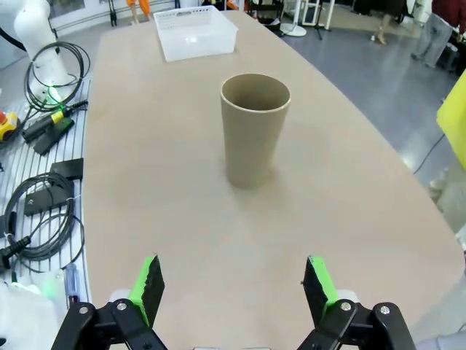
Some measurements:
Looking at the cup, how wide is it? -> 7.3 cm
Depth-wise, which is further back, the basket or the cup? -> The basket
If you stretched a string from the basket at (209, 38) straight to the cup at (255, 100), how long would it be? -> 39.3 cm
